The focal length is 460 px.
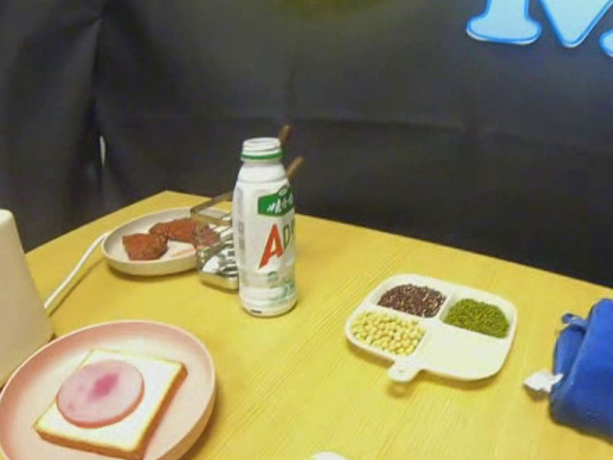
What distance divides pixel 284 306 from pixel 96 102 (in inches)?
37.61

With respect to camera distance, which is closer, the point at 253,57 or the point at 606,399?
the point at 606,399

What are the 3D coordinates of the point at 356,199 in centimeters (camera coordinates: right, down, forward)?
(8.3, -6.1, 78.2)

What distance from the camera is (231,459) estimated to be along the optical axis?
28.3cm

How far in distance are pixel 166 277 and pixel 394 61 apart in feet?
1.634

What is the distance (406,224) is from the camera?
749 millimetres

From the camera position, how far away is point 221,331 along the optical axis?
1.477 feet

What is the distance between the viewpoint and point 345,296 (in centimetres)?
51.1

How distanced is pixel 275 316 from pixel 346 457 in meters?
0.218

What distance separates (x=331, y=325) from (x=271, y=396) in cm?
12.5

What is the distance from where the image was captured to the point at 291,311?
1.581 ft

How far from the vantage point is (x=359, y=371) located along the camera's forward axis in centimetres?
37.5

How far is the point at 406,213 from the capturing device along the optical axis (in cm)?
74.3

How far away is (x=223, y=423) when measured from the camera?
0.321 metres

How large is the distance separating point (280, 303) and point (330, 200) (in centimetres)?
37.7

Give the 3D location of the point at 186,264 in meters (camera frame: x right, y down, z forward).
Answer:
(-0.158, 0.045, 0.588)

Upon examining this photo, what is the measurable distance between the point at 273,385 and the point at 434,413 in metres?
0.138

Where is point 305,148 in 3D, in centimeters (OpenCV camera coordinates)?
(-0.8, -16.8, 80.6)

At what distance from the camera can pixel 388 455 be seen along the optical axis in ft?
0.910
